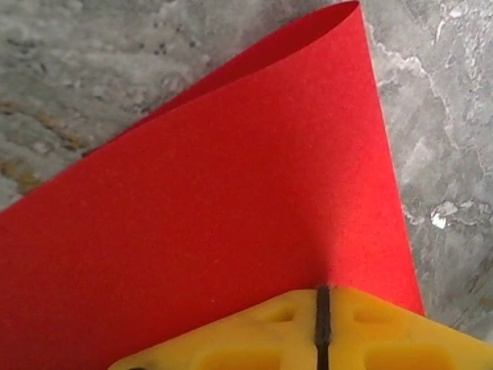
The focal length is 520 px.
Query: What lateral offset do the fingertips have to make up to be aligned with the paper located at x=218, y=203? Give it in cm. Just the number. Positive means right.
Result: -1.4
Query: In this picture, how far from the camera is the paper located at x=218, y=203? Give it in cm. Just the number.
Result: 6.8
